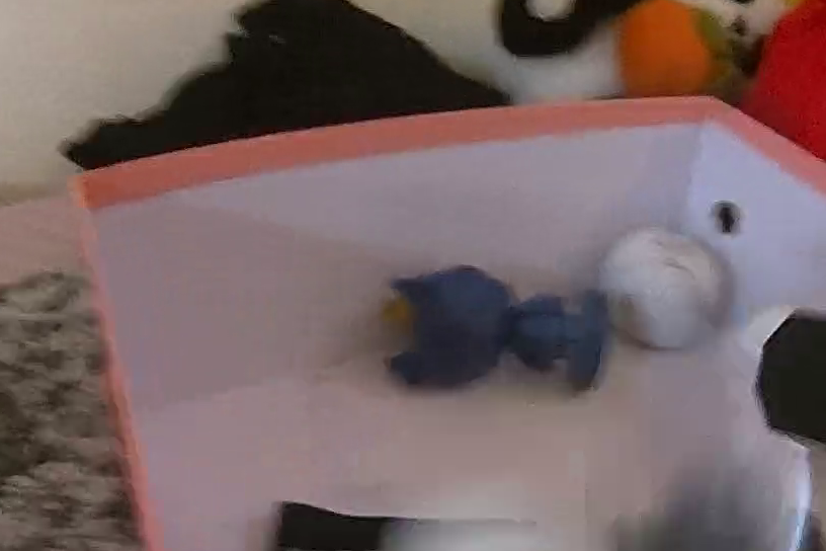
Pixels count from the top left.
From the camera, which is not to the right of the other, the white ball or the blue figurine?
The blue figurine
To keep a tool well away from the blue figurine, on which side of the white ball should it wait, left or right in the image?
Right
